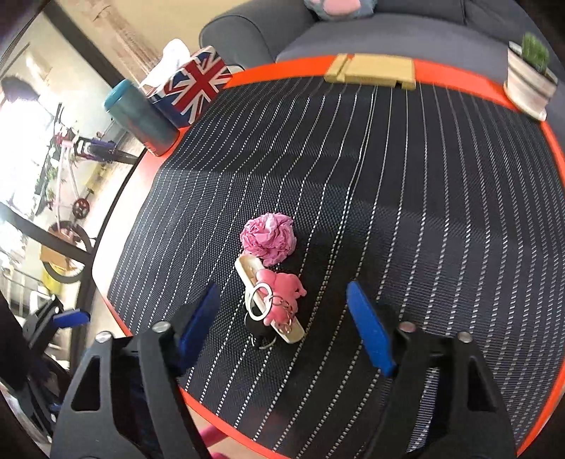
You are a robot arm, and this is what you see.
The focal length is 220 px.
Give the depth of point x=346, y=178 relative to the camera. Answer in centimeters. Looks like 18.0cm.
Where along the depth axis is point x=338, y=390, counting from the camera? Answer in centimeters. Somewhere near 11.8cm.
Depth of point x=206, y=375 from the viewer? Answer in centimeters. It's about 15.2cm away.
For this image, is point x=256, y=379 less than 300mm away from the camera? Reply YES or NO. YES
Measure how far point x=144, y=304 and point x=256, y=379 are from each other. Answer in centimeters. Approximately 16.6cm.
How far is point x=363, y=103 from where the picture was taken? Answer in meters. 0.216m from the camera.
